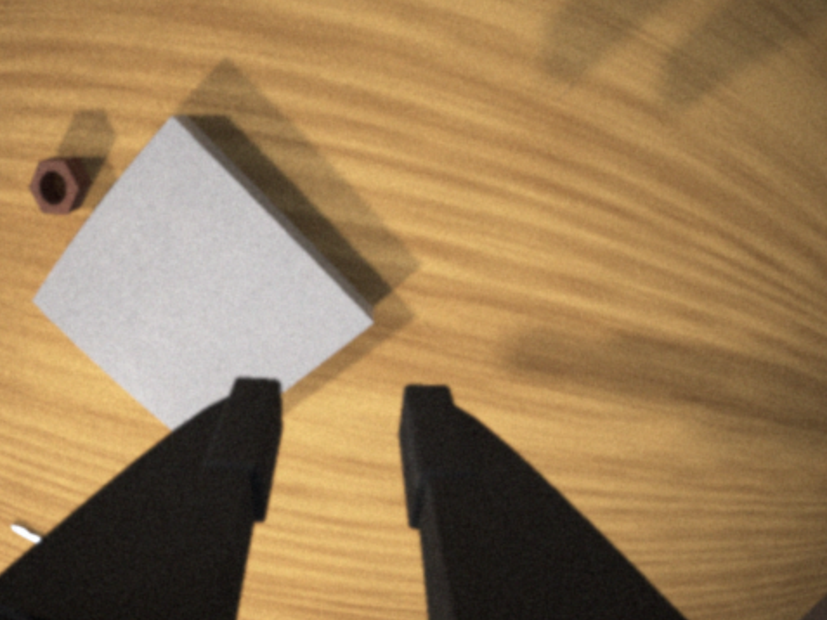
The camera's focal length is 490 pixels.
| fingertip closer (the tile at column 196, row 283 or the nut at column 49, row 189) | The tile |
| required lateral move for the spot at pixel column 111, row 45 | Left |
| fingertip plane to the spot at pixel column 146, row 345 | 4.0 cm |
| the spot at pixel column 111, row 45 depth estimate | 11.2 cm |
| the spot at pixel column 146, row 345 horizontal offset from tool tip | Left: 6.0 cm |
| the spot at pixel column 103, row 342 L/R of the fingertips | Left |
